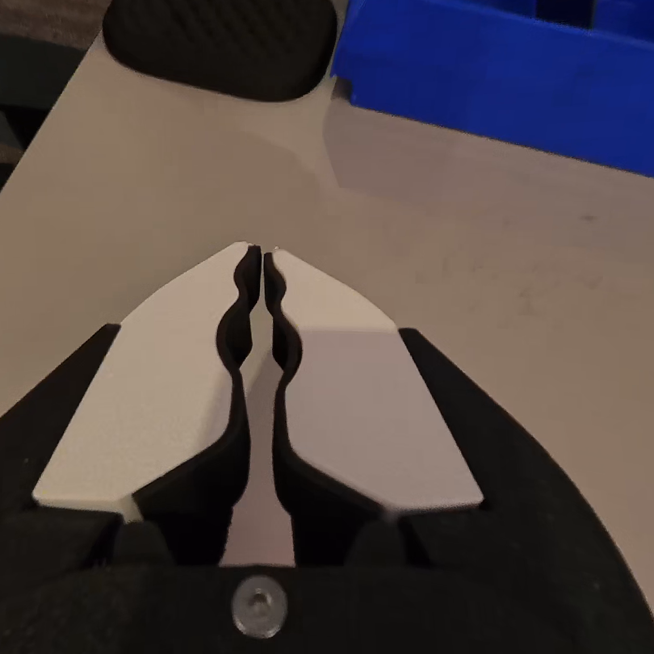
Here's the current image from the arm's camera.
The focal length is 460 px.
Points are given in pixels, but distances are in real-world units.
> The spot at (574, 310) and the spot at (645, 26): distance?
~28.9 centimeters
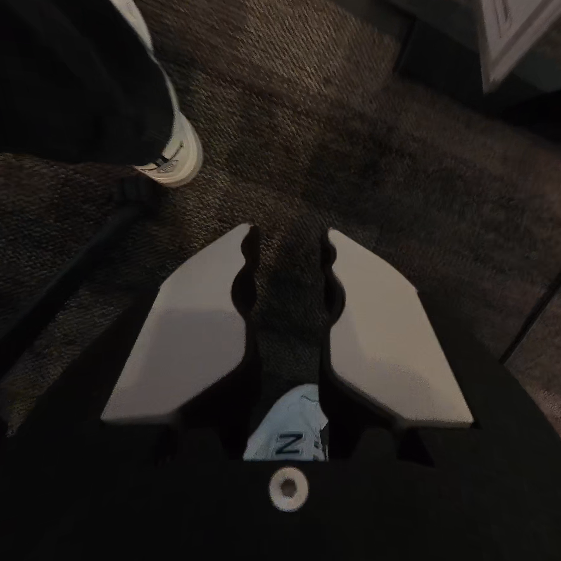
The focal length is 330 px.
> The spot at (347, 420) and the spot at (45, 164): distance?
~57.2 centimeters
